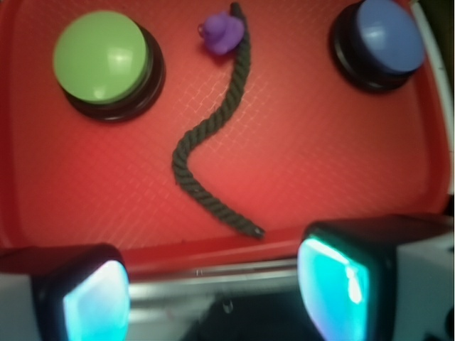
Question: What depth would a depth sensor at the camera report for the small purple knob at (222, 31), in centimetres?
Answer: 17.5

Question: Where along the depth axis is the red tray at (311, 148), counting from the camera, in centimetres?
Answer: 20.1

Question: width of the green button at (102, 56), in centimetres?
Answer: 7.0

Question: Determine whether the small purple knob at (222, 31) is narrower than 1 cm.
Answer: no

